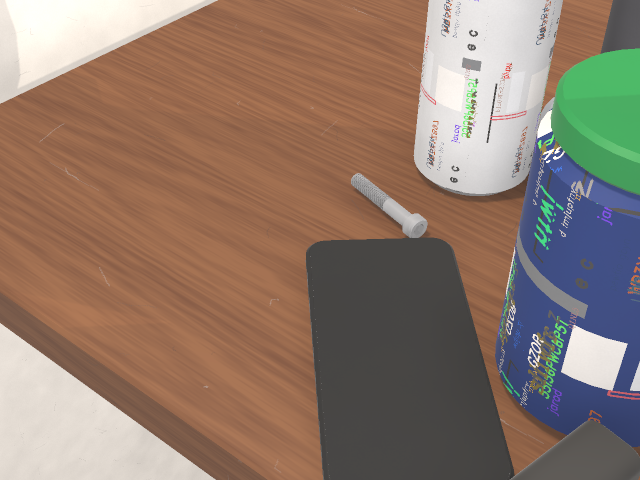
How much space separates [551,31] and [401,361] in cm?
18.0

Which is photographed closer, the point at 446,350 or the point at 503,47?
the point at 446,350

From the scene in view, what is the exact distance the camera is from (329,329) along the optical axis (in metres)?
0.41

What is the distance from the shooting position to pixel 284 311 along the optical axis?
429mm

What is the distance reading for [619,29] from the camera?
44.6 centimetres

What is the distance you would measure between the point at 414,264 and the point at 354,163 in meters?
0.10

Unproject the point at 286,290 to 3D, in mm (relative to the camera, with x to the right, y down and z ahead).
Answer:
(-16, 24, 441)

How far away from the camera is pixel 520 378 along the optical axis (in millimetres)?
374

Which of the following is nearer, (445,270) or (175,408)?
(175,408)

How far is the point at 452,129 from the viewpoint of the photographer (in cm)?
47.4

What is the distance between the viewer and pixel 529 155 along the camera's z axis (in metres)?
0.49

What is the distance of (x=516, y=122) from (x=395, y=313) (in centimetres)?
12.5

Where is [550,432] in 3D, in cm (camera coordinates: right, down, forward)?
(9.5, 7.9, 37.7)

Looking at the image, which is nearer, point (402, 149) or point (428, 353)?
point (428, 353)

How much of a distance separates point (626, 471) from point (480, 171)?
19.8cm

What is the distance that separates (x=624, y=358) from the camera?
1.095 feet

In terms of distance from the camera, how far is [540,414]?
372 millimetres
